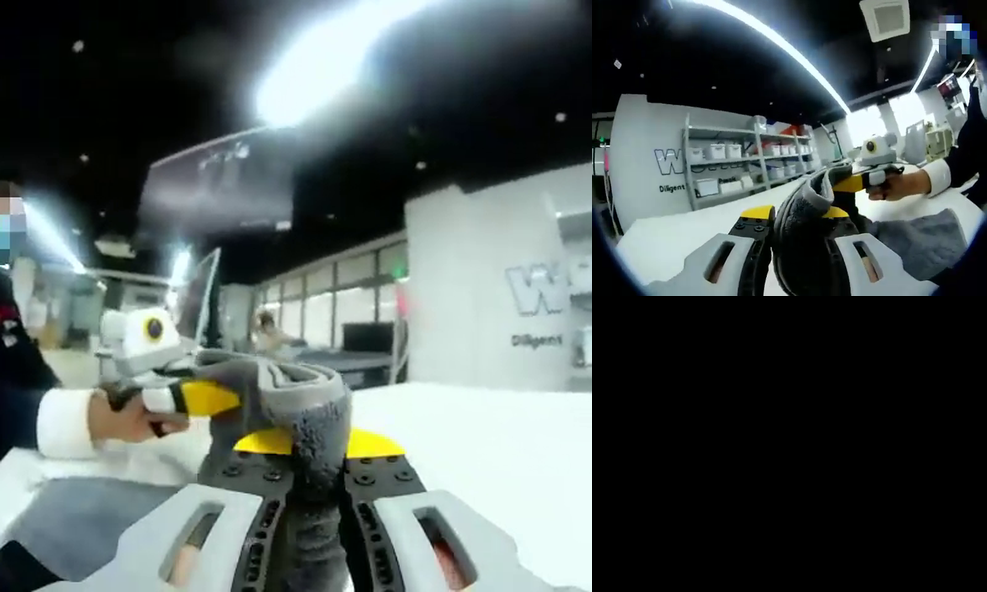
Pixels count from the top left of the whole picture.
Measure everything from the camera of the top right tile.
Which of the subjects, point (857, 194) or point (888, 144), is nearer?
point (888, 144)

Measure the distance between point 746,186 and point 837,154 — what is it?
1865 mm

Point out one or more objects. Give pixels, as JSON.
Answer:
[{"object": "white table", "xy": [684, 228]}, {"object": "grey towel", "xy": [913, 238]}]

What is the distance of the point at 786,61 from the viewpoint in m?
2.12

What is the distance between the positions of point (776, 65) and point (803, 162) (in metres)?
2.90

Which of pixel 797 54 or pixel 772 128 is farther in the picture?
pixel 772 128

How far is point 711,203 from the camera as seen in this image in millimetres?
1951

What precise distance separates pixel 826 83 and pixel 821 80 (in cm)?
23.4

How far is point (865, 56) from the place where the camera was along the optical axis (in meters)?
2.14

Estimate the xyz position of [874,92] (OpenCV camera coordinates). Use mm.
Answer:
(3114, -2084, 3913)

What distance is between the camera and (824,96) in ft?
12.51

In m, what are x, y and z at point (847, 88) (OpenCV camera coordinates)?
(1.730, -1.842, 3.547)

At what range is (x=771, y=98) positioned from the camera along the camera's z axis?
3.24 meters

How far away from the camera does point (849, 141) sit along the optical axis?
548.6cm

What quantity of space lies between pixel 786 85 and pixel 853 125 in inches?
153.07

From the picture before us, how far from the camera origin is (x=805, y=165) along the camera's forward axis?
4.23 m

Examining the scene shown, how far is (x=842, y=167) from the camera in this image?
179 mm
